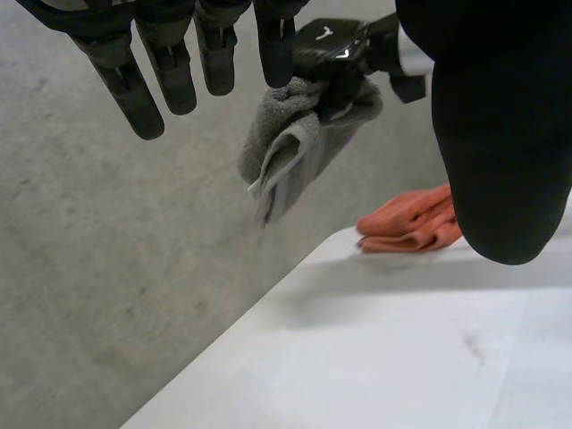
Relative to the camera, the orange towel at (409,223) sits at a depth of 58.3 cm.
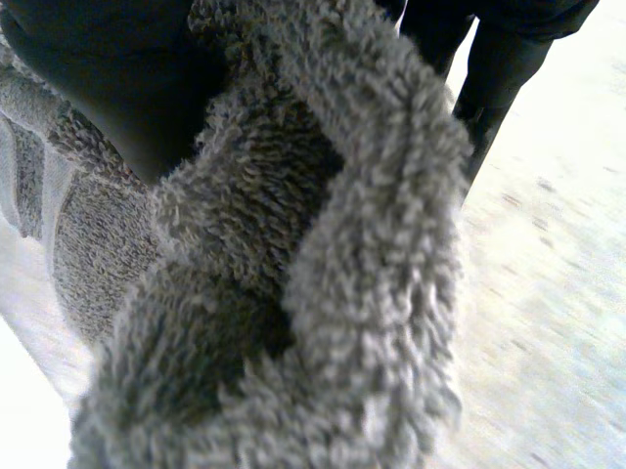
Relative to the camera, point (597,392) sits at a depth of 47.4 cm.
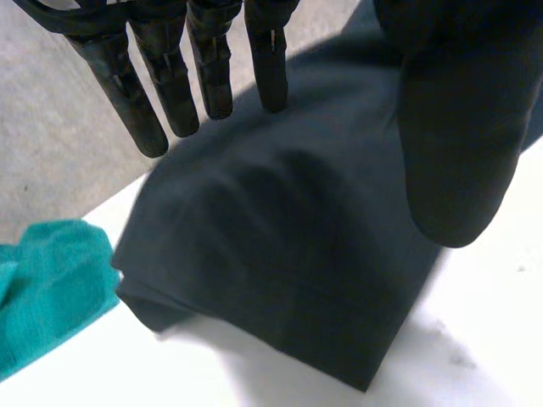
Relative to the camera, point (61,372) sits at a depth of 26.0 cm.
